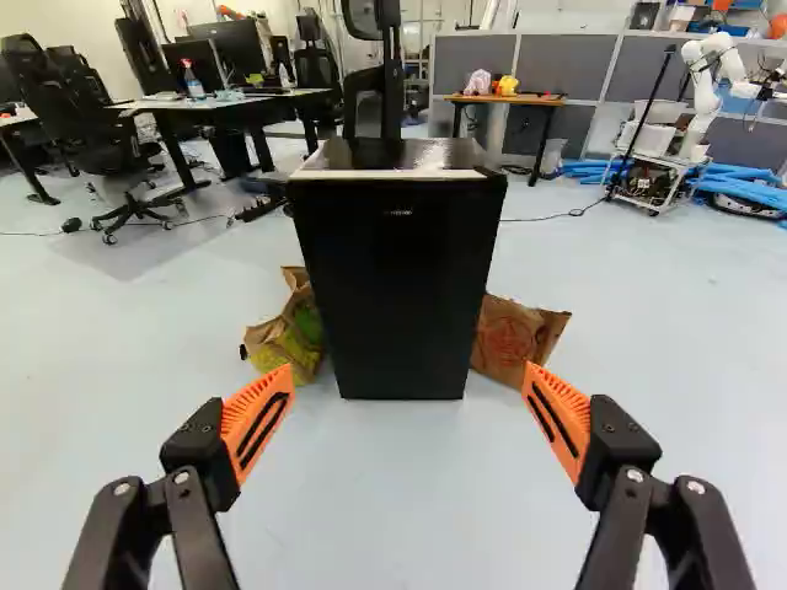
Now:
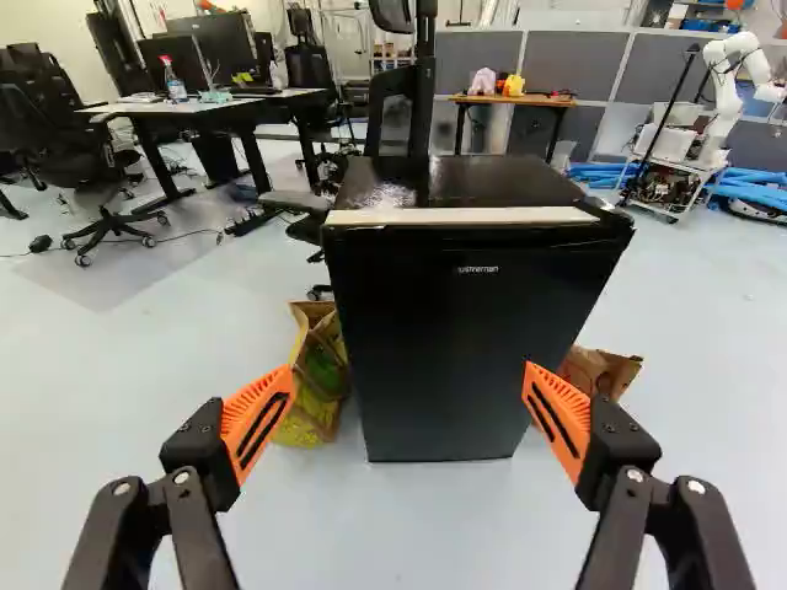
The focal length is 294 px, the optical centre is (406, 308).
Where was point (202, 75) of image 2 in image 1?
[218, 76]
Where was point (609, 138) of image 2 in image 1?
[599, 136]
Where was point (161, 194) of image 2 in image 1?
[180, 185]
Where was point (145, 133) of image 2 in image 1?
[167, 129]
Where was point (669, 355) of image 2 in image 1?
[622, 327]
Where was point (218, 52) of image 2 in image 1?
[233, 55]
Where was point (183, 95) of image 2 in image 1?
[201, 94]
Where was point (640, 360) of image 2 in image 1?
[569, 314]
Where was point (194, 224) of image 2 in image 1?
[208, 210]
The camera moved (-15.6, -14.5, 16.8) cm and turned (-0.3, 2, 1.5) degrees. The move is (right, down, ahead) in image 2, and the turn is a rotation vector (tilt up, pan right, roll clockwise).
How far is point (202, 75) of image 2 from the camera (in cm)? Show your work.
In image 1: (218, 76)
Lens distortion: small
Without the rotation = (218, 76) rotated by (0.3, -2, -1.5) degrees = (196, 73)
Parallax in x = 196 - 202 = -6 px, too small to triangulate
Depth ≈ 169.2 cm
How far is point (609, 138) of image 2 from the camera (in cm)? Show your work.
In image 1: (599, 136)
Lens distortion: small
Without the rotation = (599, 136) rotated by (0.3, -2, -1.5) degrees = (581, 133)
Parallax in x = 581 - 609 = -28 px
Pixels from centre = 581 - 406 = 175 px
Depth = (focal length × move right - pixels from centre × move ahead) / parallax = (294 × (-15.6) - 175 × 16.8) / (-28) = (-4586.4 - 2940) / (-28) = -7526.4 / (-28) = 268.8 cm
